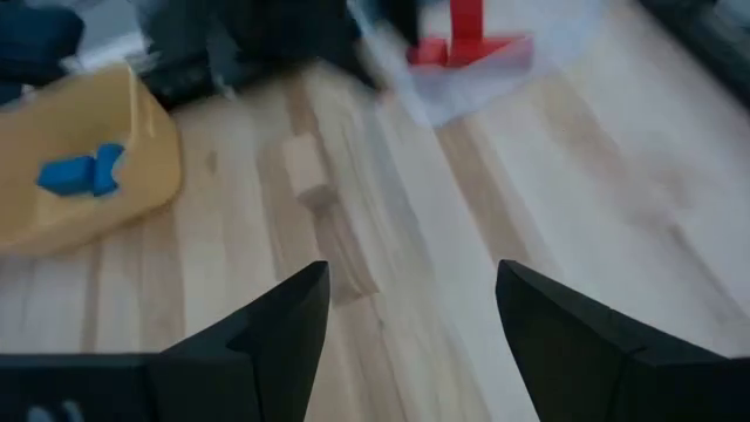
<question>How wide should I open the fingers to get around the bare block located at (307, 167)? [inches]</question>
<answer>about 1.3 inches</answer>
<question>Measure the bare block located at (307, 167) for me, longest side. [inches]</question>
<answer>about 2.7 inches</answer>
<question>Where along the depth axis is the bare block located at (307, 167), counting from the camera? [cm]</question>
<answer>about 33.3 centimeters</answer>
